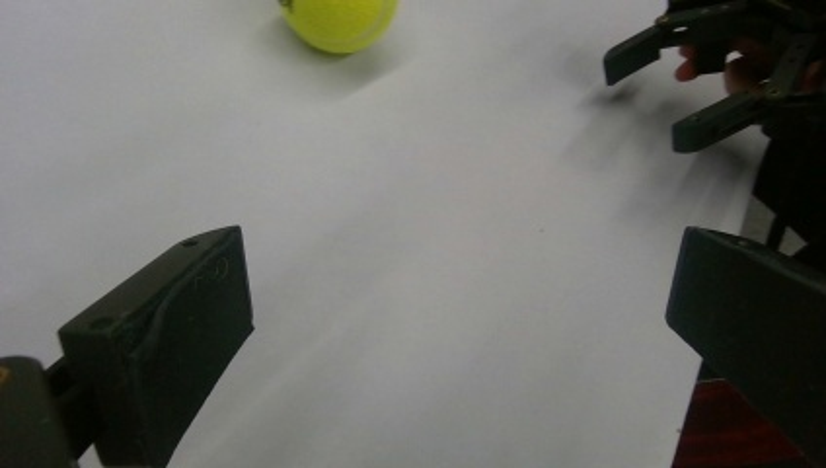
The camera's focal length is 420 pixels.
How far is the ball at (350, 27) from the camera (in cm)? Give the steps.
Actual size ≈ 5.1 cm
Opposite edges: (291, 27), (386, 27)
Apparent size = 386 - 291 = 95 px
Depth = focal length · actual size / apparent size = 420 · 5.1 / 95 = 22.5 cm
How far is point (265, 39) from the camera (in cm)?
24.4
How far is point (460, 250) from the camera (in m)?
0.220
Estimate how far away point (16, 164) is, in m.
0.174
